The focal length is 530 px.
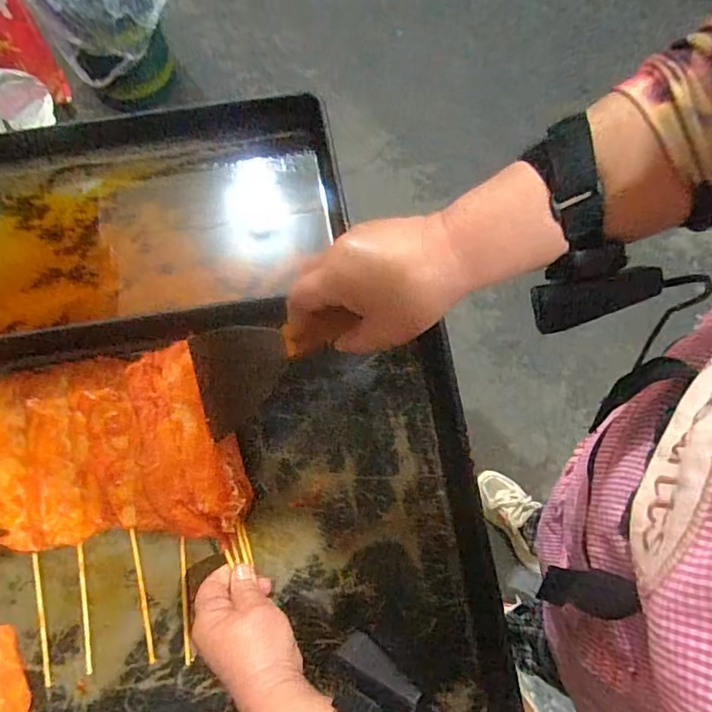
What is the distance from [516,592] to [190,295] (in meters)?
0.93

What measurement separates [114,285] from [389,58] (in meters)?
1.62

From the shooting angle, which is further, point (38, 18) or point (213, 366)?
point (38, 18)

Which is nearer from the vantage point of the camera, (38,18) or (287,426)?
(287,426)

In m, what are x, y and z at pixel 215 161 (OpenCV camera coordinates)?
(-0.175, -0.237, 0.689)

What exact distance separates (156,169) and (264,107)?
0.504 ft

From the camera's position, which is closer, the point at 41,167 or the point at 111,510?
the point at 111,510

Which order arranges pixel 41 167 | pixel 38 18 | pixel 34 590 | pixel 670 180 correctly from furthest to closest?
1. pixel 38 18
2. pixel 41 167
3. pixel 34 590
4. pixel 670 180

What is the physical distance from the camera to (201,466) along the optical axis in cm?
42.1

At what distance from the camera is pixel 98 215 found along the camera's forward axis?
0.65m

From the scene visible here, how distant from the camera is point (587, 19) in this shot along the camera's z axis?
1.98m

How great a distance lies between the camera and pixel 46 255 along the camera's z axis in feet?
2.07

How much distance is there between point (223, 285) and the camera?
62.4 cm

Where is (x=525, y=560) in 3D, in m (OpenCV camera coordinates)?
(0.367, 0.445, 1.116)

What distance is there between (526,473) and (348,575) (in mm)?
917

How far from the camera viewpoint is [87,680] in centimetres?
42.7

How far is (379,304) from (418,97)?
1.67 meters

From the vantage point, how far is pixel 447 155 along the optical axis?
169.7 cm

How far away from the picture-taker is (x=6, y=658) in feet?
1.41

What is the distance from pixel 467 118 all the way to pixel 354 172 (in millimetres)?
431

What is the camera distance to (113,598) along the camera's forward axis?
451 mm

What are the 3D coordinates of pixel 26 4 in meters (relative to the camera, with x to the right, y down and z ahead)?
(-0.811, -0.853, 1.401)

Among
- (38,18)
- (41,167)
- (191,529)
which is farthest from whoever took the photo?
(38,18)
